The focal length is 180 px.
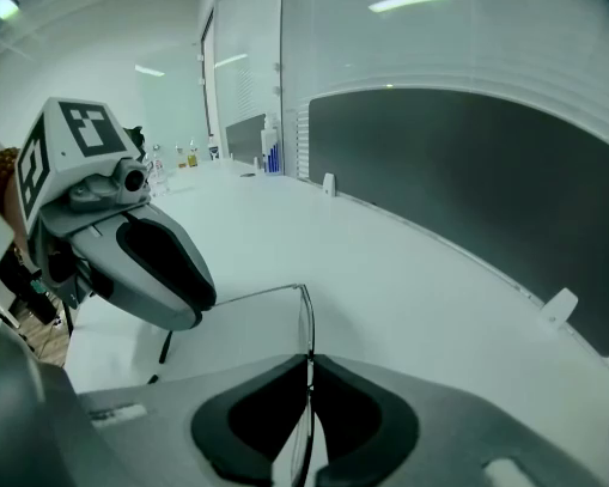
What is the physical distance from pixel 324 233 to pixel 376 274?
123 mm

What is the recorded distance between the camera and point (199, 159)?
1.303 meters

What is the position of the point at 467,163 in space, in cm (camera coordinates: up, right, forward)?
(12.9, 24.4, 20.8)

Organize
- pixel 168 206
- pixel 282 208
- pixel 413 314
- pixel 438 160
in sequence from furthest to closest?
pixel 168 206
pixel 282 208
pixel 438 160
pixel 413 314

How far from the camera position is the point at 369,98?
0.314 m

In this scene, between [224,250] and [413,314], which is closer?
[413,314]

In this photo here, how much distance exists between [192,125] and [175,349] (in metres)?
2.785

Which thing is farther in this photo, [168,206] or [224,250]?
[168,206]

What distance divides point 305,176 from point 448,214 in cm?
46.5

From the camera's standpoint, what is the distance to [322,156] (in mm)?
496

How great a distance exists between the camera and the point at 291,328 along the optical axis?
16.6 cm

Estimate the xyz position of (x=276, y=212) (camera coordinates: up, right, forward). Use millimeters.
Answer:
(70, -62, 403)

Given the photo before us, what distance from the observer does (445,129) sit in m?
0.219

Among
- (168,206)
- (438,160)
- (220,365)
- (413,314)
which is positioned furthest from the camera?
(168,206)

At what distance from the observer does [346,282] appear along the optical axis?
215mm

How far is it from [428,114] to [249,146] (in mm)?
901

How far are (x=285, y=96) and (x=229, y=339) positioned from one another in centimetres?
76.0

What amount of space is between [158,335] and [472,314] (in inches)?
14.29

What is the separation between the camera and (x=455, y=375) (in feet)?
0.353

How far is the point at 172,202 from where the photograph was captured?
1.751 feet

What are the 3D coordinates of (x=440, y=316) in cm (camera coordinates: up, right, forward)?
(-7.9, 15.4, 16.3)

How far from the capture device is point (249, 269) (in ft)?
0.791

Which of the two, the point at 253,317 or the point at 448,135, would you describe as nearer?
the point at 253,317
